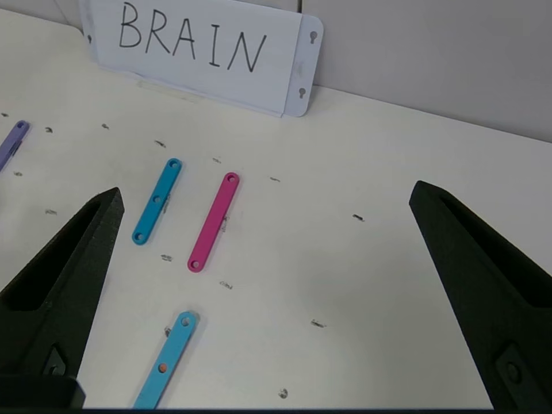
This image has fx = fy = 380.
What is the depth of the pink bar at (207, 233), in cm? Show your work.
Physical span ≈ 13.0 cm
Edge pixels: (192, 271), (234, 172)
Span in the image = √((234 − 192)² + (271 − 172)²) = 108 px
Depth = focal length × physical span / span in the image = 380 × 13.0 / 108 = 45.7 cm
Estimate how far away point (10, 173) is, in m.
0.51
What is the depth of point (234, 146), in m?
0.48
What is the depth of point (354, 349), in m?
0.37
